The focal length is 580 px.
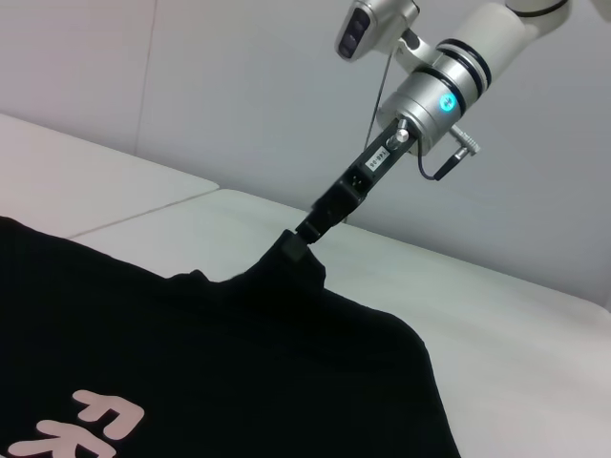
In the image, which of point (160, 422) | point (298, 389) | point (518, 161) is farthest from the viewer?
point (518, 161)

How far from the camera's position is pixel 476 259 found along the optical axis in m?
0.875

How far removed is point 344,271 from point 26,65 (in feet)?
2.229

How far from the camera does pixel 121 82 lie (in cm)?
95.7

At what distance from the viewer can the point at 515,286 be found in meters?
0.796

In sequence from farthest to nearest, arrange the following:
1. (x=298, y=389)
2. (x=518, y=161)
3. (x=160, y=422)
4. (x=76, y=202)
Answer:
1. (x=518, y=161)
2. (x=76, y=202)
3. (x=298, y=389)
4. (x=160, y=422)

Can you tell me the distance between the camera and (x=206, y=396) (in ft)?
1.272

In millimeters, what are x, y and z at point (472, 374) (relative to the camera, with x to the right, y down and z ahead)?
(153, 126, 518)

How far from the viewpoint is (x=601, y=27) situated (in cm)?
75.9

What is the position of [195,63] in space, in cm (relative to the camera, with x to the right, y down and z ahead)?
(-16.2, -26.6, 91.7)

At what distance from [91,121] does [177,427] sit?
0.760 metres

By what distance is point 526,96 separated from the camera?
0.804m

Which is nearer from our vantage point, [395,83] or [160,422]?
[160,422]

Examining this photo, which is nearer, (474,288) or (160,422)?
(160,422)

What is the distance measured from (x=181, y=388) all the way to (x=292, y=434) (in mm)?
80

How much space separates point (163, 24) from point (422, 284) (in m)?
0.568

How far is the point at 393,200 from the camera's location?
0.890 metres

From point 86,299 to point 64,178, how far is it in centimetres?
35.5

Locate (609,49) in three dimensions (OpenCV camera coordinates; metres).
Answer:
(0.404, -0.239, 0.762)

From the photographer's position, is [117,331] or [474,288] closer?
[117,331]

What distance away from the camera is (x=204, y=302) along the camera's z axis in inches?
19.79

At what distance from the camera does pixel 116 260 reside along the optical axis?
1.775 feet

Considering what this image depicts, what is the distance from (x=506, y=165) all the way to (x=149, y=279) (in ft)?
1.795
